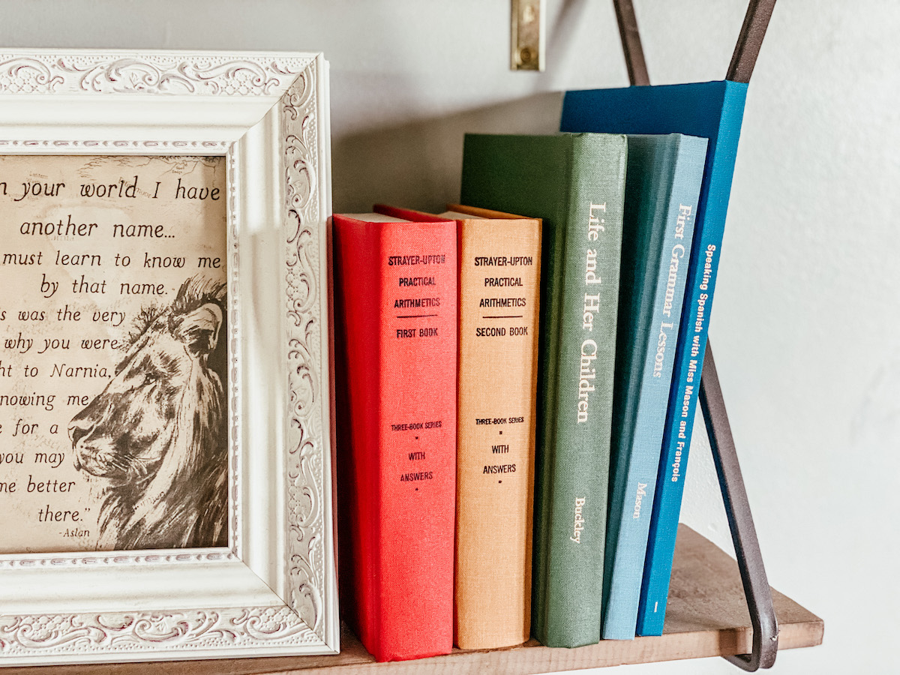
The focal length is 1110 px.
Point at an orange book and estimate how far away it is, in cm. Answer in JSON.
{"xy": [495, 421], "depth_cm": 48.3}
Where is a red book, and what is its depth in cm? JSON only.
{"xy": [397, 429], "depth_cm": 47.1}
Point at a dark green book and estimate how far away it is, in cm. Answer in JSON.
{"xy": [566, 352], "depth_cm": 48.0}
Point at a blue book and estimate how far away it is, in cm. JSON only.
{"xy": [700, 279], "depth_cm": 48.9}
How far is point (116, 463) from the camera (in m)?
0.490
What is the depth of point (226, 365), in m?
0.494
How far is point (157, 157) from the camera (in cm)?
48.5
